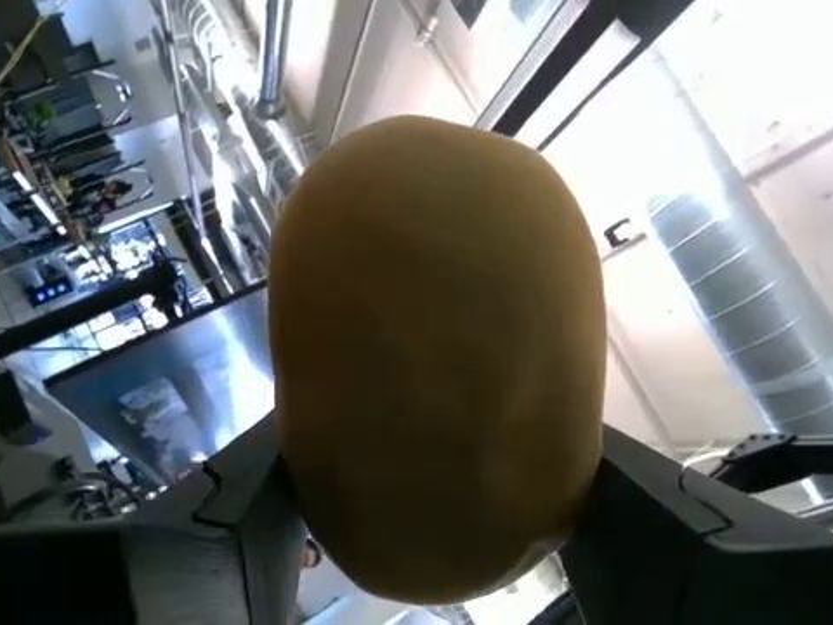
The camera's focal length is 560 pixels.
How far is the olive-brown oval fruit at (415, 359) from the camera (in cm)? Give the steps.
Real size ~ 4.5 cm
Endpoints: (273, 359), (604, 359)
Apparent size = 604 - 273 = 331 px
Distance = focal length * real size / apparent size = 560 * 4.5 / 331 = 7.6 cm
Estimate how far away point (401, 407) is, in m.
0.07
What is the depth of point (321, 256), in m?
0.07
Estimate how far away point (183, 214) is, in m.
5.91
